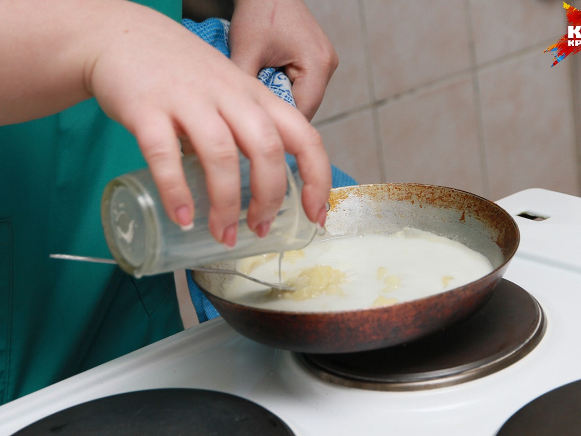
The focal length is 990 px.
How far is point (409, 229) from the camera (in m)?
0.828
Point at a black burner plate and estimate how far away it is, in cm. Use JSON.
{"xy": [444, 349], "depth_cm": 69.3}
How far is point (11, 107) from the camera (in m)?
0.683
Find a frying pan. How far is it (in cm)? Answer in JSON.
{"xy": [401, 316], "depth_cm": 63.0}
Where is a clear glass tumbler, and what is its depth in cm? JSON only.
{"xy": [195, 245], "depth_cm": 63.5}
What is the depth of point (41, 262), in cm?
88.9
